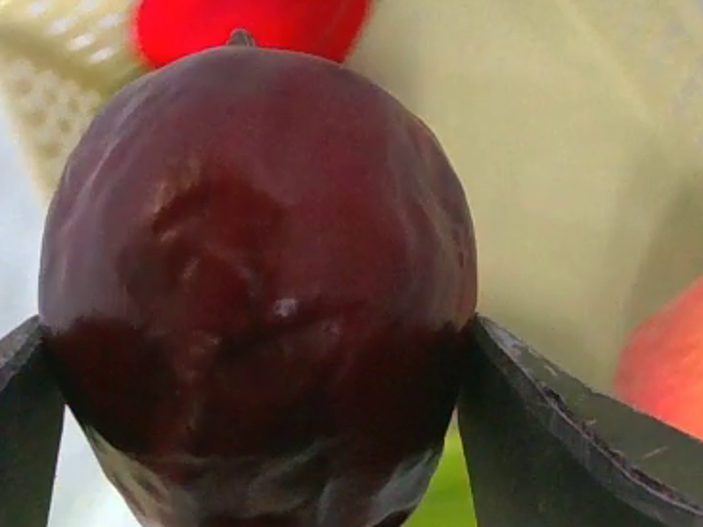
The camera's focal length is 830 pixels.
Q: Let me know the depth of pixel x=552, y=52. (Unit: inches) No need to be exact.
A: Roughly 13 in.
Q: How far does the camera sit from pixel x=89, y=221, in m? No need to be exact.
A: Roughly 0.11 m from the viewpoint.
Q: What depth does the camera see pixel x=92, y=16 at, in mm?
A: 328 mm from the camera.
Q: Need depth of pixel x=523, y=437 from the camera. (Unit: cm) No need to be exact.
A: 11 cm or so.
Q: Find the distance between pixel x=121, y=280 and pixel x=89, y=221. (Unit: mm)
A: They're about 11 mm apart.
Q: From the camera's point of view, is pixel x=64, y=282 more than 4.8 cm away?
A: yes
